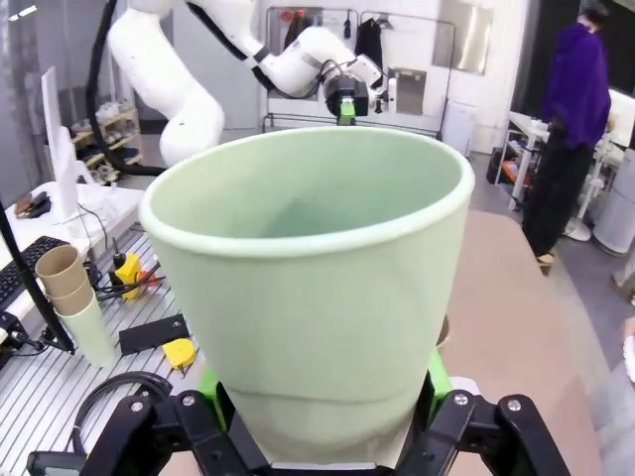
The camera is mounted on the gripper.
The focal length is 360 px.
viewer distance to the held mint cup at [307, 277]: 2.4 in
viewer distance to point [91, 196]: 40.2 in
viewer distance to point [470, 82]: 138.7 in
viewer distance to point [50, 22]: 79.1 in
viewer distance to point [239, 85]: 149.6 in
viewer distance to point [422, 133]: 154.6 in
